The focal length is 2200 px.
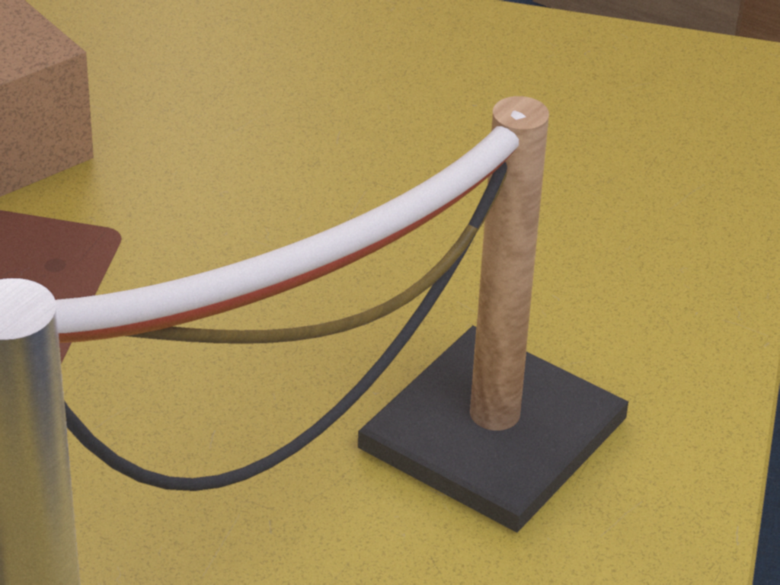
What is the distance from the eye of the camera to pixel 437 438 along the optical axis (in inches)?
40.49

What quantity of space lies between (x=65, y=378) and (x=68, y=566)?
337 mm

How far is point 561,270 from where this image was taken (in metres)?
1.149

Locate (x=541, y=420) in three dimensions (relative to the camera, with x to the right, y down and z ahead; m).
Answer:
(0.072, 0.060, 1.040)

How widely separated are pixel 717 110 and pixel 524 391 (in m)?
0.287

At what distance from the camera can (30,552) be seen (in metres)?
0.729

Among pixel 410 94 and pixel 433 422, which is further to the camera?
pixel 410 94

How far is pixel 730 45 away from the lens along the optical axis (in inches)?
51.79

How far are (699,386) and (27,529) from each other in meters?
0.454

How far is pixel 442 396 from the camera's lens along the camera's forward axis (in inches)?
41.36

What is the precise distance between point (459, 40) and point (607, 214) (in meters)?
0.181

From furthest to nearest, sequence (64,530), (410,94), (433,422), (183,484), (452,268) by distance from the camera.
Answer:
(410,94) → (433,422) → (452,268) → (183,484) → (64,530)

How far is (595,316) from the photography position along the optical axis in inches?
44.16

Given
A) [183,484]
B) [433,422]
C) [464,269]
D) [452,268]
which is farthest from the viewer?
[464,269]

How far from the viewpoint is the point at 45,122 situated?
1.172 metres

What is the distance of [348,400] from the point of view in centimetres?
90.2

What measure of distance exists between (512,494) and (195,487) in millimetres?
223

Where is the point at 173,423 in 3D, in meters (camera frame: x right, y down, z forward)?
(-0.104, 0.063, 1.052)

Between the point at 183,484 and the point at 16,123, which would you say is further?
the point at 16,123

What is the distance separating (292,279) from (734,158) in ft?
1.581

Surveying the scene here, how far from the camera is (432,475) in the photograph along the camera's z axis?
3.337 ft

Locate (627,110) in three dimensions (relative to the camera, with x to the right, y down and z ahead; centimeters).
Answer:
(13.6, -10.5, 126.1)

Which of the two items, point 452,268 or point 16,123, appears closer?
point 452,268
